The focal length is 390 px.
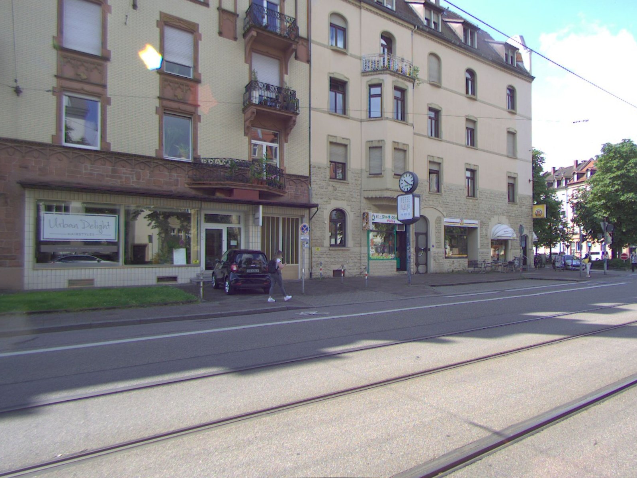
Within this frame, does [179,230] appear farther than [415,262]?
No

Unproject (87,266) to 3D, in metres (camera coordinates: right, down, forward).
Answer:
(-8.64, 1.01, 15.17)

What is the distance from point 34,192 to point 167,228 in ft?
25.8

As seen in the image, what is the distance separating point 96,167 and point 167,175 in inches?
100

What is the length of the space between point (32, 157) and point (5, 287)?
5.07 meters

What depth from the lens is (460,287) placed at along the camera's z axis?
687 inches

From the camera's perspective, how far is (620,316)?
28.0 ft

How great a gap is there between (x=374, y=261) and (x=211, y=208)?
9.46 m

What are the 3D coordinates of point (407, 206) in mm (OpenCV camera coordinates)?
(4114, -1456, 17983)

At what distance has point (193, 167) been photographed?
1726 cm

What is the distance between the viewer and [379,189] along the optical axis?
71.4ft

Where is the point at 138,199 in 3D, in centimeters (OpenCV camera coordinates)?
(-721, -153, 1611)

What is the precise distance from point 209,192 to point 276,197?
2985mm

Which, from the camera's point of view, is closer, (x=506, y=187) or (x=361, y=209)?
(x=361, y=209)

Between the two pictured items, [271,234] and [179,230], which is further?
[179,230]

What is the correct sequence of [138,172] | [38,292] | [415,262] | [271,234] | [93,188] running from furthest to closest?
1. [415,262]
2. [271,234]
3. [138,172]
4. [93,188]
5. [38,292]

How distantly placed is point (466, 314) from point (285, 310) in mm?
4719

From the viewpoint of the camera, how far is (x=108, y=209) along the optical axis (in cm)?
1873

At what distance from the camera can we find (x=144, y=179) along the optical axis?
16293 mm

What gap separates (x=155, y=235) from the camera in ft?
71.1

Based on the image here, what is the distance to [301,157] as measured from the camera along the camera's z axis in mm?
20192

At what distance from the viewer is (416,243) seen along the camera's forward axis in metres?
24.8

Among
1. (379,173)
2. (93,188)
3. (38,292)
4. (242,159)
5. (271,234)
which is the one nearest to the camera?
(38,292)
